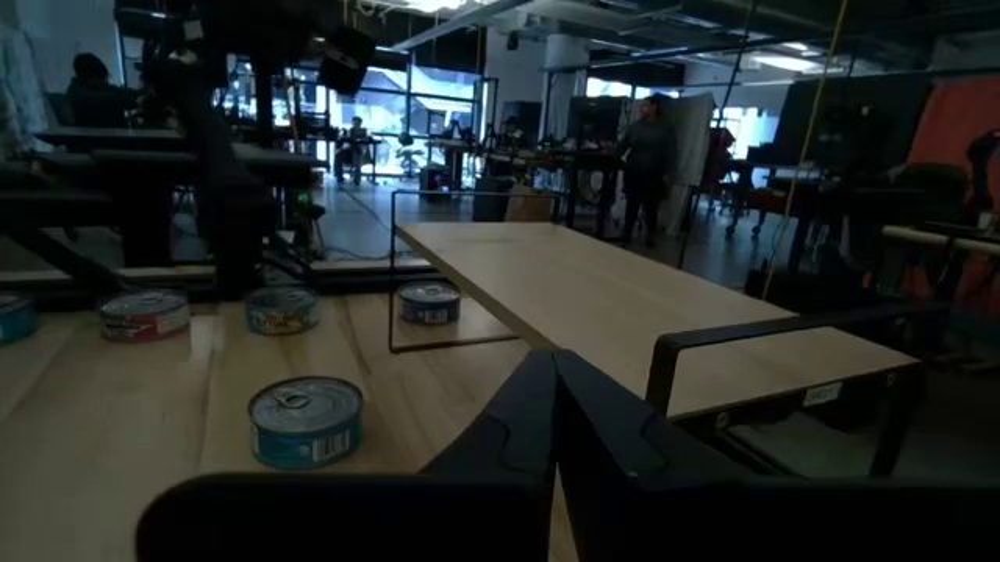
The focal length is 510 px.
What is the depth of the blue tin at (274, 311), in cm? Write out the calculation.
Actual size ≈ 8.0 cm
Opposite edges: (246, 311), (317, 311)
Apparent size = 317 − 246 = 71 px
Depth = focal length × actual size ÷ apparent size = 510 × 8.0 ÷ 71 = 57.5 cm
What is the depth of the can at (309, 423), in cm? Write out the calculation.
Actual size ≈ 7.6 cm
Opposite edges: (252, 423), (360, 423)
Apparent size = 360 − 252 = 108 px
Depth = focal length × actual size ÷ apparent size = 510 × 7.6 ÷ 108 = 35.9 cm
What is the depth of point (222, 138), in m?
0.662
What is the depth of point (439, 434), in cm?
42.2
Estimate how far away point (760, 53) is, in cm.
387.1
